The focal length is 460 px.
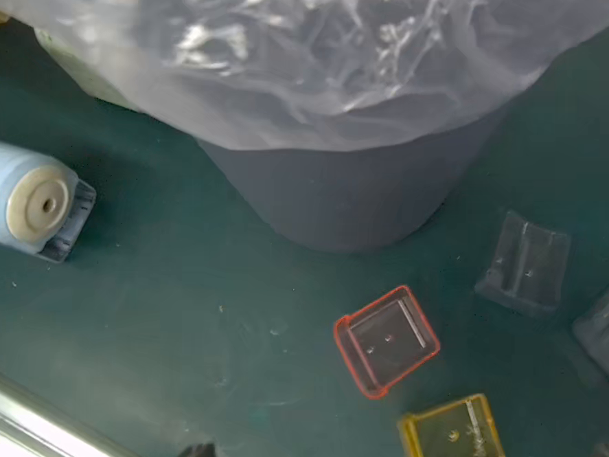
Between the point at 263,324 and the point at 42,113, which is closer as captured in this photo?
the point at 263,324

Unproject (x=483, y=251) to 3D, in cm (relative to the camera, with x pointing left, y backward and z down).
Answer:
(-15.0, -36.3, 1.8)

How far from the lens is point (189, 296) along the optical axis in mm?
377

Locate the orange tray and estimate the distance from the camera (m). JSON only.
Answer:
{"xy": [388, 341], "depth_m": 0.352}

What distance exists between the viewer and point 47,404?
36.6 centimetres

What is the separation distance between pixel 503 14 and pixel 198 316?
12.51 inches

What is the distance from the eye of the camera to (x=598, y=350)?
326 mm

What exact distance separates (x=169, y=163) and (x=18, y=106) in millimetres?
132

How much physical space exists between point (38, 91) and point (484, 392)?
1.406ft

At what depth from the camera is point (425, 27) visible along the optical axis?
3.83 inches

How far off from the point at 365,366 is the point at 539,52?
0.28 m

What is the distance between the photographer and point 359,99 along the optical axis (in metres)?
0.11

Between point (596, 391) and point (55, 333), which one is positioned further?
point (55, 333)

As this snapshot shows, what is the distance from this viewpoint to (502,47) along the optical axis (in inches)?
4.17

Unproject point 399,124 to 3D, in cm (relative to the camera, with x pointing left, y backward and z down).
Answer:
(-2.7, -12.6, -2.7)

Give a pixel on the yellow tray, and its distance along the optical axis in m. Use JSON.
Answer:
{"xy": [451, 442], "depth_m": 0.325}

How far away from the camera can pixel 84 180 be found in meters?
0.41

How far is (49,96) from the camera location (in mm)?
432

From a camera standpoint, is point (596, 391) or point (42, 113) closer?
point (596, 391)
